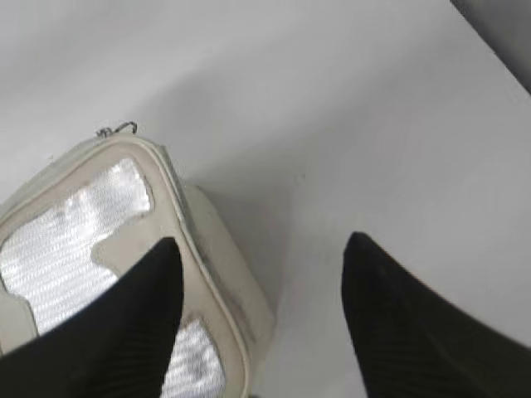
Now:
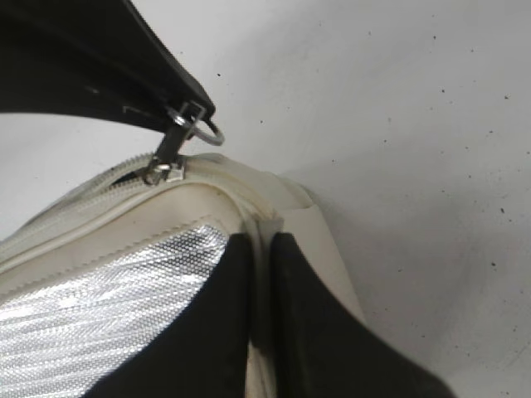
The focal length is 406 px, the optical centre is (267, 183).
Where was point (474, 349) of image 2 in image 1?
[306, 248]
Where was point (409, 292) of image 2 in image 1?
[268, 226]
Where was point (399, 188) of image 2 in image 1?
[253, 171]
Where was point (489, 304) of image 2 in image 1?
[308, 221]
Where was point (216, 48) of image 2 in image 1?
[139, 115]
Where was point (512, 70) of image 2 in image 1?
[294, 104]
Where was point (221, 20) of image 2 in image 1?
[140, 99]
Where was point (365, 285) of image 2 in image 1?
[244, 229]
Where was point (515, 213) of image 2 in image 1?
[310, 172]
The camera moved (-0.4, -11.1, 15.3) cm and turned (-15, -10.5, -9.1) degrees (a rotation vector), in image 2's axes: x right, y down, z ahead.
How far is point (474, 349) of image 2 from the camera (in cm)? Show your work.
In image 1: (306, 248)
Lens distortion: small
Corrected for the turn = (306, 248) rotated by (15, 10.5, 9.1) degrees = (380, 153)
Shift in y = 153 − 349 = -196 px
Pixels from centre = 153 − 183 = -30 px
Depth = (focal length × move down − pixels from centre × move ahead) / shift = (406 × (-11.1) − (-30) × 15.3) / (-196) = (-4506.6 − (-459)) / (-196) = -4047.6 / (-196) = 20.7 cm
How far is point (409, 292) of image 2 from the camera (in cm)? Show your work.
In image 1: (268, 226)
Lens distortion: small
Corrected for the turn = (268, 226) rotated by (15, 10.5, 9.1) degrees = (345, 125)
Shift in y = 125 − 292 = -167 px
Pixels from centre = 125 − 183 = -58 px
Depth = (focal length × move down − pixels from centre × move ahead) / shift = (406 × (-11.1) − (-58) × 15.3) / (-167) = (-4506.6 − (-887.4)) / (-167) = -3619.2 / (-167) = 21.7 cm
